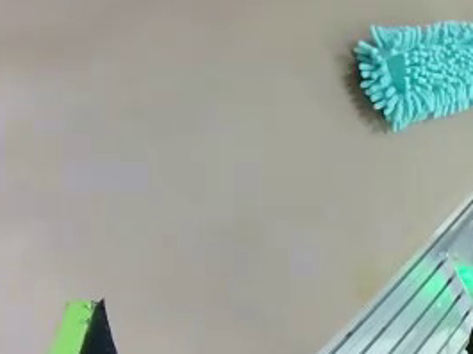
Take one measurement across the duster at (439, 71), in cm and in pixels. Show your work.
True size ≈ 10.9 cm
Edges: (425, 25), (451, 112)
Size in pixels = √((451 - 425)² + (112 - 25)²) = 91 px
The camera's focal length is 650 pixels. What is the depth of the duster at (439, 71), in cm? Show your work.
Distance from the camera = focal length · true size / size in pixels = 650 · 10.9 / 91 = 77.9 cm
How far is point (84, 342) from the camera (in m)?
0.118
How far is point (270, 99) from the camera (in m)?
0.604
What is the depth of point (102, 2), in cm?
51.1
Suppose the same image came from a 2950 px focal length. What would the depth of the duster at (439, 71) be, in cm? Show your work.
Distance from the camera = focal length · true size / size in pixels = 2950 · 10.9 / 91 = 353.4 cm
